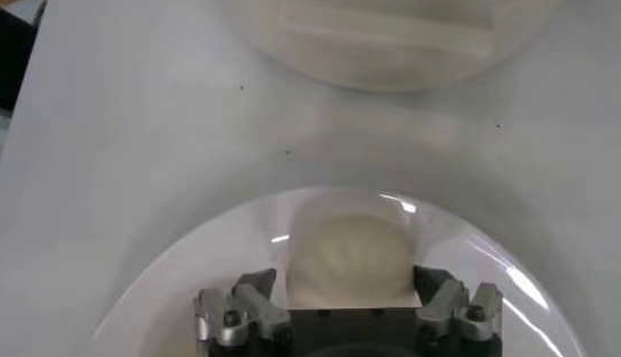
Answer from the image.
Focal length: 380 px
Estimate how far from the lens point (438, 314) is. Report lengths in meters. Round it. About 0.15 m.
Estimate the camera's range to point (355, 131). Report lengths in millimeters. Approximately 273 mm.
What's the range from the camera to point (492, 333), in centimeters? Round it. It's about 14 cm away.
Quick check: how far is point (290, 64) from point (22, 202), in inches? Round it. I'd say 8 in.
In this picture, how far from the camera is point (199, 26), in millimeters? Depth: 299 mm.
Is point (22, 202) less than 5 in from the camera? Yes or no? No.
